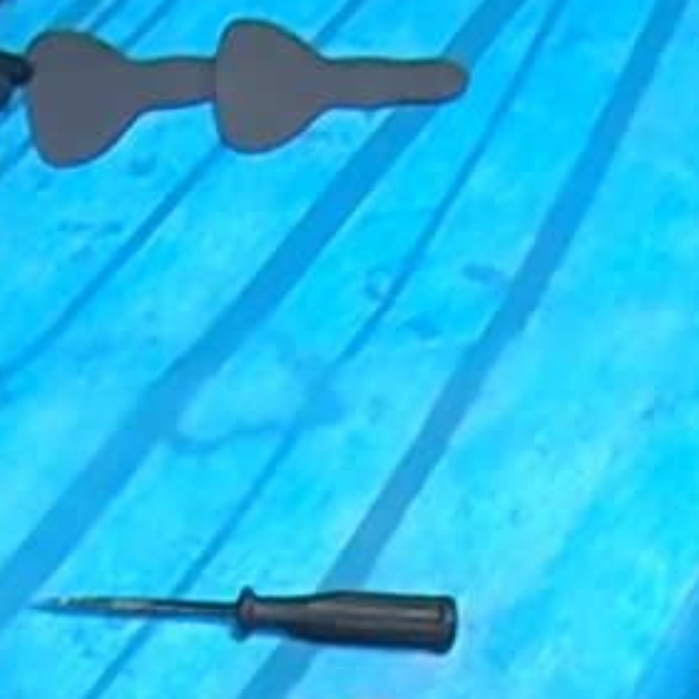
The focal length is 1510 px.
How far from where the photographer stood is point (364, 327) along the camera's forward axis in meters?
0.55

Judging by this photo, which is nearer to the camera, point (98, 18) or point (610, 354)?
point (610, 354)

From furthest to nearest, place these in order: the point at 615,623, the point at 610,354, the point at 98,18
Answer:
1. the point at 98,18
2. the point at 610,354
3. the point at 615,623

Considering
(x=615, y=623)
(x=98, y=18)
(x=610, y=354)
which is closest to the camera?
(x=615, y=623)

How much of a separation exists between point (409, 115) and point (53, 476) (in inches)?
8.47

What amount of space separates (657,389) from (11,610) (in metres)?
0.23

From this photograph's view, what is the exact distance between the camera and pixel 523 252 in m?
0.57

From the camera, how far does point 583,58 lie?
0.64m

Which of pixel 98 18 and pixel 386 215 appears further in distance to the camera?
pixel 98 18

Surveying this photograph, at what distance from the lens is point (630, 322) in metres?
0.55

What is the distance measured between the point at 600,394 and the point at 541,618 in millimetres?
90

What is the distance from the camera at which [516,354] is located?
0.54 m

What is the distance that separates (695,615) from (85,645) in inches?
7.73

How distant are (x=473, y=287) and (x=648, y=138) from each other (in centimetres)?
10.7

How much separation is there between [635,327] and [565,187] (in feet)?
0.25

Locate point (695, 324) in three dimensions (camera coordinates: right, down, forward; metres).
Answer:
(0.123, -0.008, 0.546)

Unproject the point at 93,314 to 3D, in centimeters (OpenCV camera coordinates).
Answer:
(-9.4, -1.3, 55.3)

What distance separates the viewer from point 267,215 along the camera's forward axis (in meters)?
0.58

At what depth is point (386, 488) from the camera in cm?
50.9

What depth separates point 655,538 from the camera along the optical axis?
0.50 metres

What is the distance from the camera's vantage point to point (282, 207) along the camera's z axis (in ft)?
1.92

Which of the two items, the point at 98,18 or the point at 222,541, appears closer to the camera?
the point at 222,541

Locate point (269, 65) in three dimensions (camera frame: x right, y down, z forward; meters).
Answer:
(-0.033, -0.116, 0.630)
